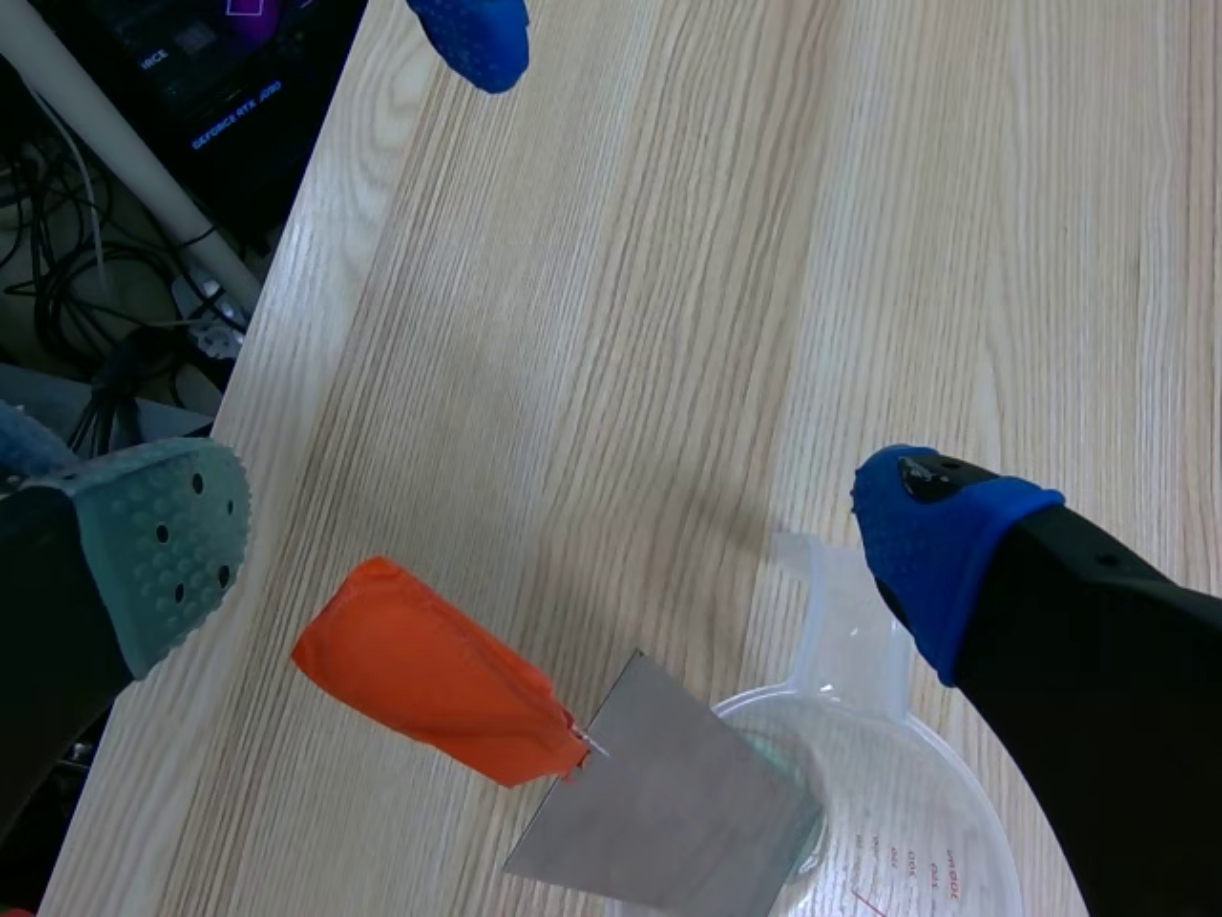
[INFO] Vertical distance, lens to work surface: 270mm
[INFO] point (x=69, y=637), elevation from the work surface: 183mm
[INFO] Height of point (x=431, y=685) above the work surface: 153mm
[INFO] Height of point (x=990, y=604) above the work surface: 184mm
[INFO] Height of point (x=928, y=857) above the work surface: 67mm
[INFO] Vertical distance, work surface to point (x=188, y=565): 168mm
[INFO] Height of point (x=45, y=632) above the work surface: 187mm
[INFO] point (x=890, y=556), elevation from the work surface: 169mm
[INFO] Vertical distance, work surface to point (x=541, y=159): 0mm
